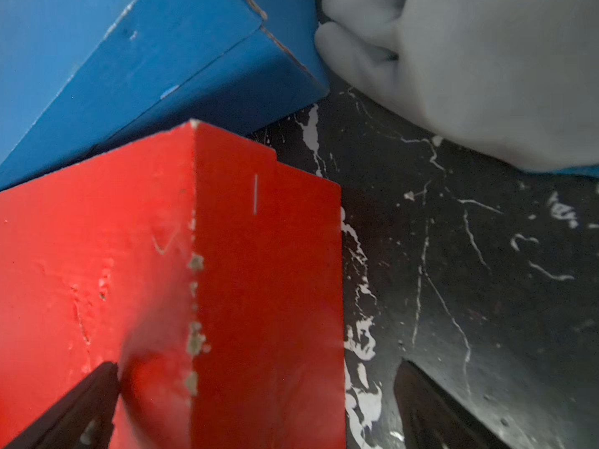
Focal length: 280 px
If the camera image were mistakenly flipped horizontally, would the blue shoebox appear to the right or left of the gripper?

right

Of right or left, which half of the picture contains the blue shoebox?

left

Which side should I shove the grey glove from, left or right, so it slides out of the frame across the closer side edge?

left

